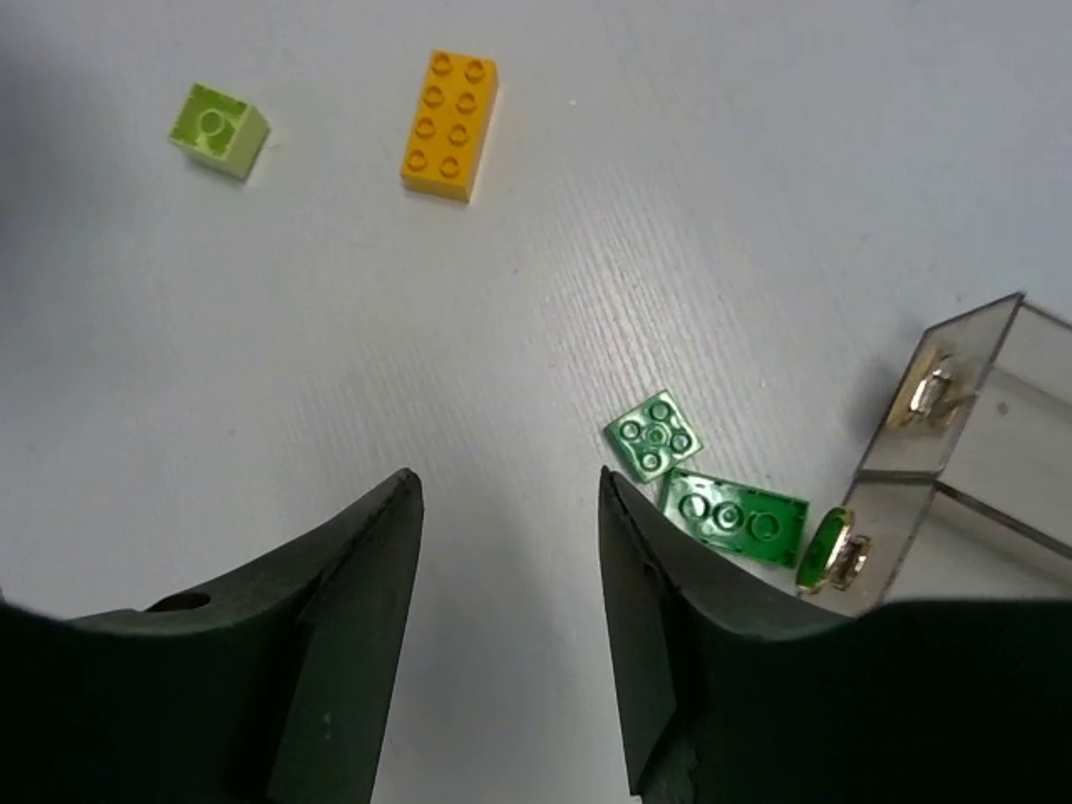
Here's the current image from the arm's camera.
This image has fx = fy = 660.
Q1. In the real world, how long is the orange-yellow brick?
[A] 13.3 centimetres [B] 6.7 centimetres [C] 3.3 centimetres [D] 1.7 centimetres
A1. B

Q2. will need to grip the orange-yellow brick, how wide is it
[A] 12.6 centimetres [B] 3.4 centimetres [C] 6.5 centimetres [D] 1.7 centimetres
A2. B

